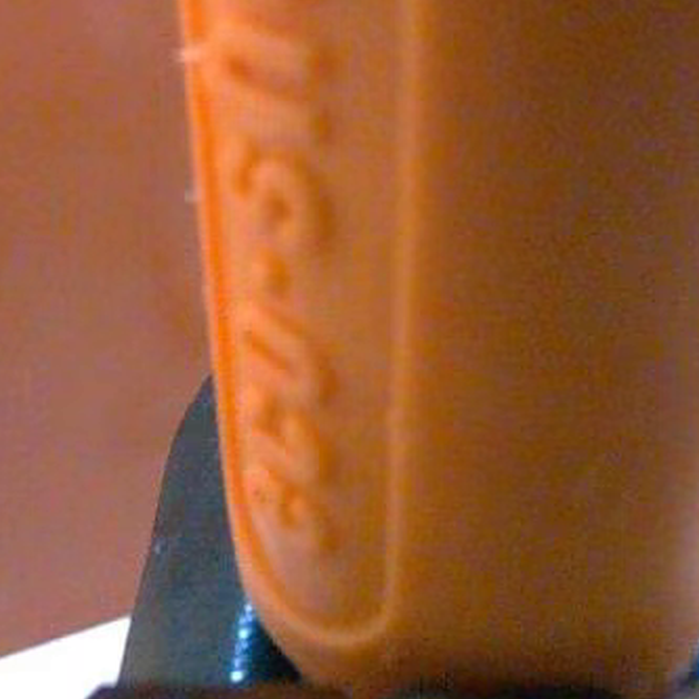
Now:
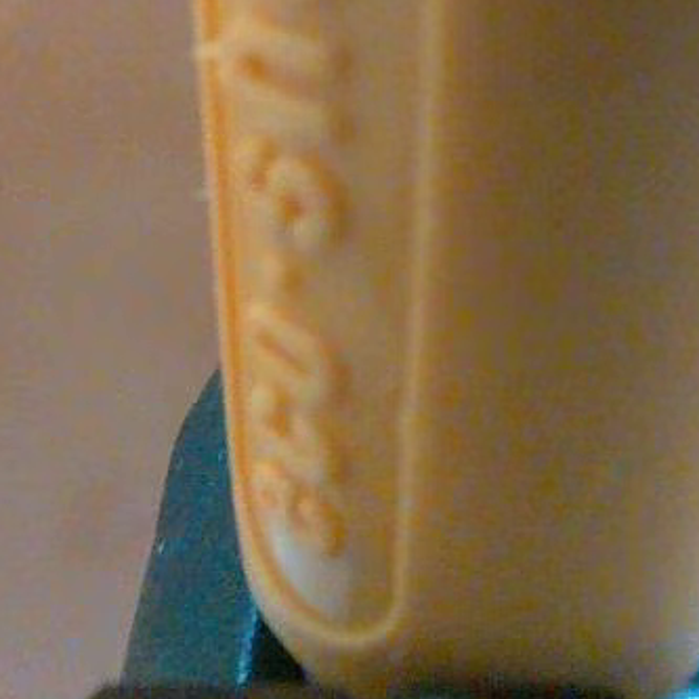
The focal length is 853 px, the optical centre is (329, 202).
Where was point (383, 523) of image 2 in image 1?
moved
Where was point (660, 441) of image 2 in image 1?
moved
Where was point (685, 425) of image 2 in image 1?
moved
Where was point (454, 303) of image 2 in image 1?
moved
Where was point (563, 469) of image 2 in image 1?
moved
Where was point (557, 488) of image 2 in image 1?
moved
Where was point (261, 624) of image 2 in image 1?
moved
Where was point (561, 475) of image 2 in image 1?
moved
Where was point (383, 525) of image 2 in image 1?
moved
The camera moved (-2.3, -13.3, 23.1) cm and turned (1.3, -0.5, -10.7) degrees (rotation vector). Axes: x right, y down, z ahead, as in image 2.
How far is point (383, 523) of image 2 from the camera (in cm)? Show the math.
Same point in image 1: it moved, so can't triangulate
Estimated depth ≈ 6.1 cm
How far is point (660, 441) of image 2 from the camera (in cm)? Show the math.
Same point in image 1: it moved, so can't triangulate
Estimated depth ≈ 5.6 cm
